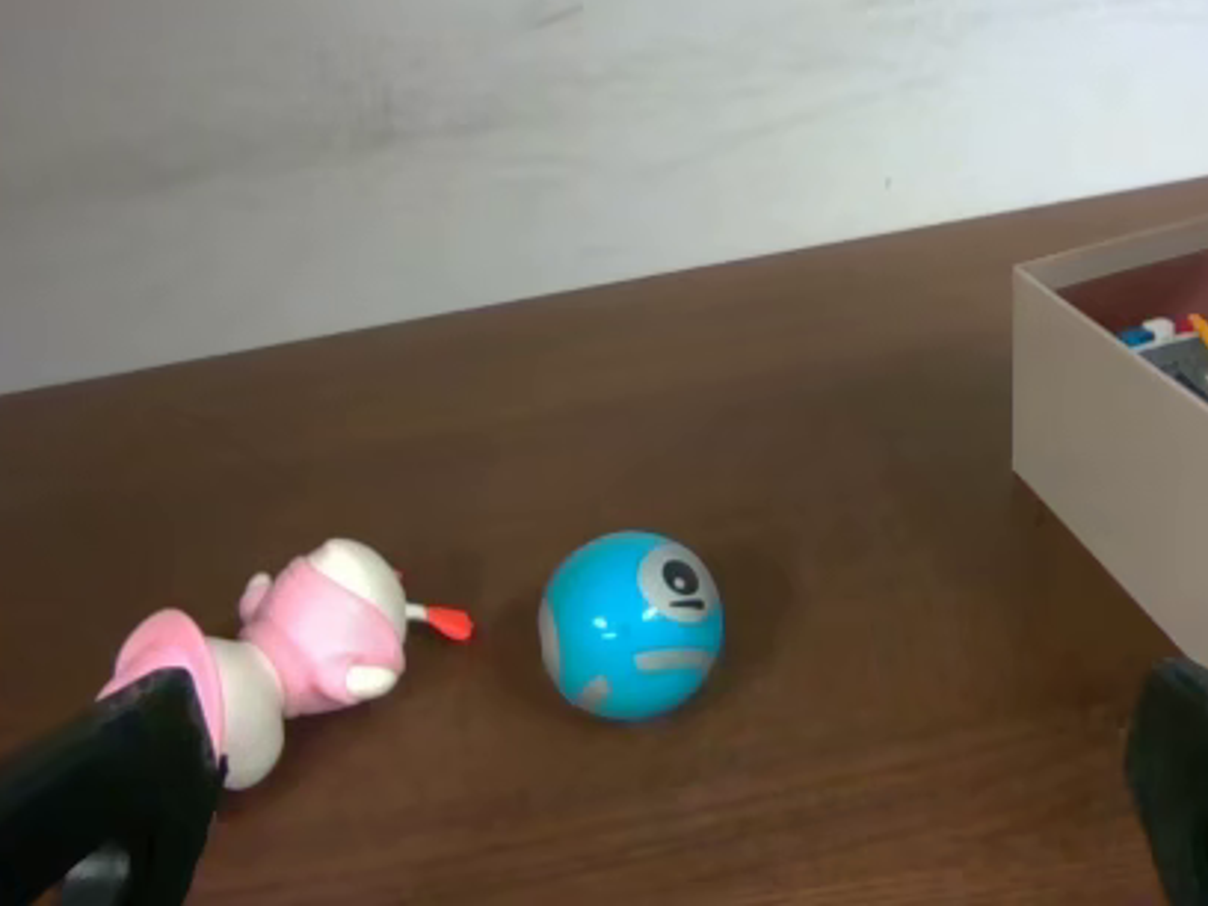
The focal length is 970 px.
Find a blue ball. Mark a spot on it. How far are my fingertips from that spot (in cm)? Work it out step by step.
Where the fingertips would meet: pixel (671, 715), depth ≈ 9.5 cm
Blue ball: pixel (629, 608), depth ≈ 28.8 cm
Forward = object depth - fingertip depth = 28.8 - 9.5 = 19.3 cm
Right of the fingertips ≈ -1.5 cm
Down from the fingertips ≈ 3.6 cm
Distance = √(forward² + right² + down²) = √(19.3² + (-1.5)² + 3.6²) = 19.7 cm
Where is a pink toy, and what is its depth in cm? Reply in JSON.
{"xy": [312, 658], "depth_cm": 32.0}
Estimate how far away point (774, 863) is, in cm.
26.6
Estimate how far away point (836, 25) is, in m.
0.565
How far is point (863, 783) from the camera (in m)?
0.282
